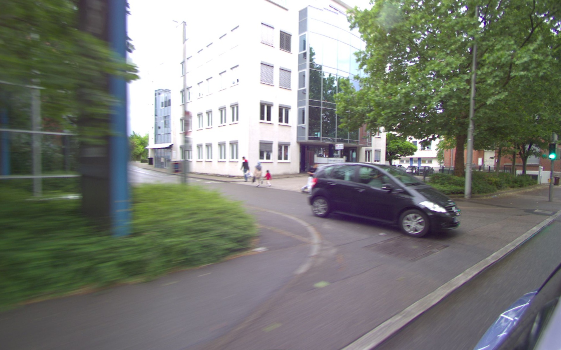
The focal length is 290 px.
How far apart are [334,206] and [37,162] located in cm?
872

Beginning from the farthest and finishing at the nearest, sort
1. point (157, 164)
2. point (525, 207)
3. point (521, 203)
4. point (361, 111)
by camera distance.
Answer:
point (157, 164), point (361, 111), point (521, 203), point (525, 207)

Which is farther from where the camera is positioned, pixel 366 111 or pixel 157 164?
pixel 157 164

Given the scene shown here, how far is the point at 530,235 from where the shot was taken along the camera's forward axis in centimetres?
696

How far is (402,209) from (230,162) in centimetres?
2065

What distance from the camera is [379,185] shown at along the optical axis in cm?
798

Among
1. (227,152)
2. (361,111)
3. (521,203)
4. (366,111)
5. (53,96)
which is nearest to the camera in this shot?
(53,96)

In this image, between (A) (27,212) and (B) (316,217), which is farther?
(B) (316,217)

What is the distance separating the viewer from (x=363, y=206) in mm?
7281

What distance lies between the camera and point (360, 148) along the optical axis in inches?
1350

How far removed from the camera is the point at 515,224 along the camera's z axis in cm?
808

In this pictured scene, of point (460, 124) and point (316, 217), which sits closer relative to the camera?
point (316, 217)

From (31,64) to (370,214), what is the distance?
268 inches

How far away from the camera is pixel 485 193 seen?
1602 centimetres

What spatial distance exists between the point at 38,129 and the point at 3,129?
0.76 meters

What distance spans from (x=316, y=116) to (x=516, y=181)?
1964 cm

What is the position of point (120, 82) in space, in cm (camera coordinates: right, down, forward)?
(-210, -115, 388)

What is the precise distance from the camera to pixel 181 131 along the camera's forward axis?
3499cm

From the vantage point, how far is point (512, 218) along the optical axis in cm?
920

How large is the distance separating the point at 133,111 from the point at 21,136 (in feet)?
23.4

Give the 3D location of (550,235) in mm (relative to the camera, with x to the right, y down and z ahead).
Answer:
(6513, 1472, 6899)

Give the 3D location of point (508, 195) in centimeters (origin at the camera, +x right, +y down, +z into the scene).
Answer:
(1320, 133, 1650)

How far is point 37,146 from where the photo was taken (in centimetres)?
857
